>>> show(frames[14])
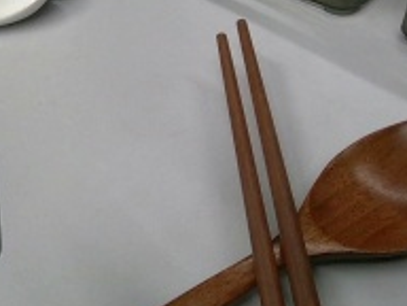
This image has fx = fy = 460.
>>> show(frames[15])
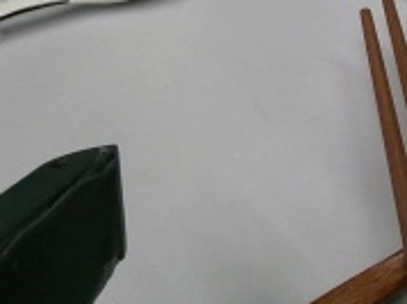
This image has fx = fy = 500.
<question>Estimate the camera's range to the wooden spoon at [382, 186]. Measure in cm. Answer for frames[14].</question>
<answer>15.2 cm</answer>
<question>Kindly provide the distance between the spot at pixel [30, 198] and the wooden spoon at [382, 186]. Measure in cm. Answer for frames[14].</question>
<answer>12.7 cm</answer>
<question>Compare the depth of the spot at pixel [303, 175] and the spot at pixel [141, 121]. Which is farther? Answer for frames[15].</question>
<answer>The spot at pixel [141, 121]</answer>
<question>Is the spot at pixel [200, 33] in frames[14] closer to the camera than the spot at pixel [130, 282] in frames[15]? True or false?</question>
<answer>False</answer>
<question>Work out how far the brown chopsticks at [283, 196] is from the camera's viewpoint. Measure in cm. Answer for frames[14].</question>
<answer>14.6 cm</answer>
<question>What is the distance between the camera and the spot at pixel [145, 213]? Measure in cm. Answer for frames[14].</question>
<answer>16.7 cm</answer>
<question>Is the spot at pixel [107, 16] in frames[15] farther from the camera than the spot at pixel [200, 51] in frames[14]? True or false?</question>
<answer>True</answer>
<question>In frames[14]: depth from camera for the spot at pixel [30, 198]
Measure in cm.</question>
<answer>17.7 cm</answer>
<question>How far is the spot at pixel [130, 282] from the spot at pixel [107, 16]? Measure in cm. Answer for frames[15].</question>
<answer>15.8 cm</answer>
